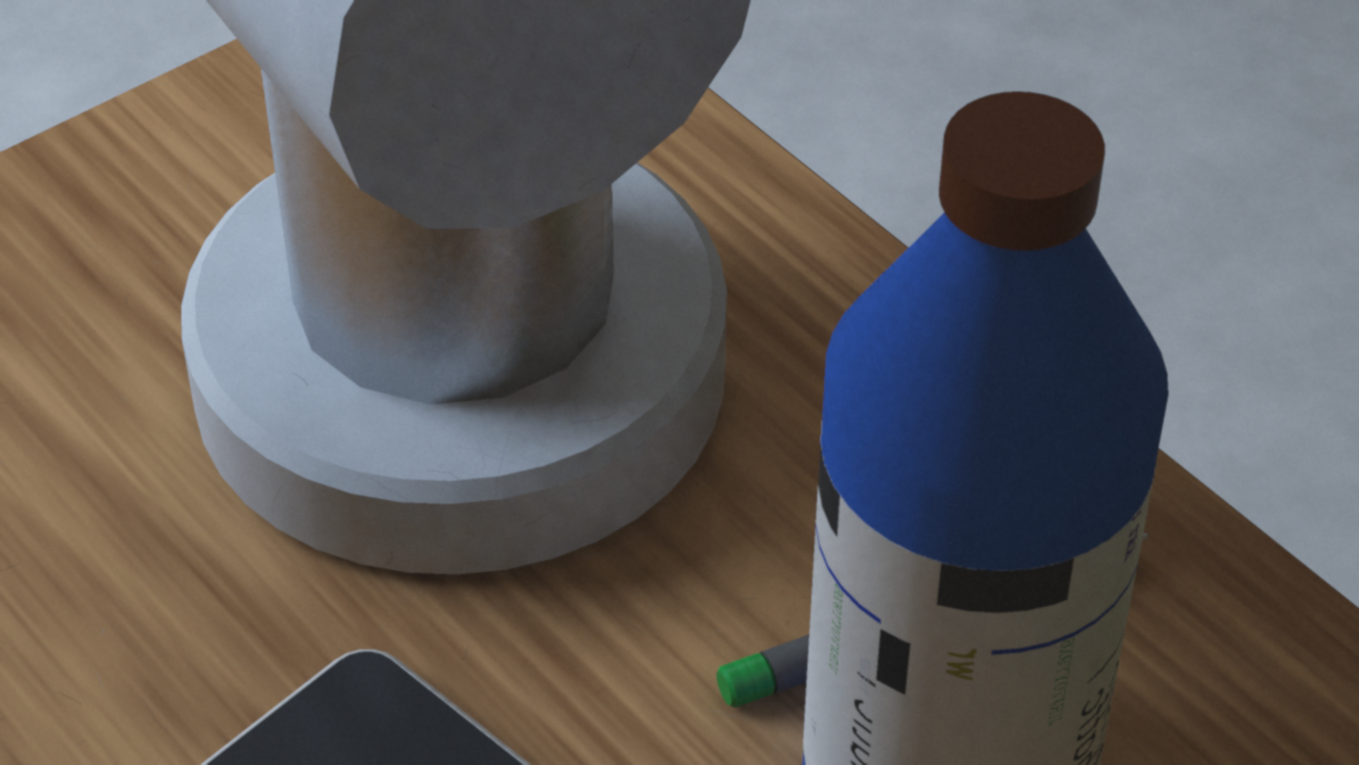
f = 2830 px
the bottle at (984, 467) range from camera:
54.5 centimetres
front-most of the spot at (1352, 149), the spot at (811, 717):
the spot at (811, 717)
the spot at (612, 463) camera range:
70.4 centimetres
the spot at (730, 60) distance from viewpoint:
180.9 centimetres
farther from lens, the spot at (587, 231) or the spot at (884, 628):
the spot at (587, 231)
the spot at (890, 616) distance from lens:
58.3 centimetres
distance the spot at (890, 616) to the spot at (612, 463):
13.8 centimetres
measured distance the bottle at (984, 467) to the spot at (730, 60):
128.3 centimetres
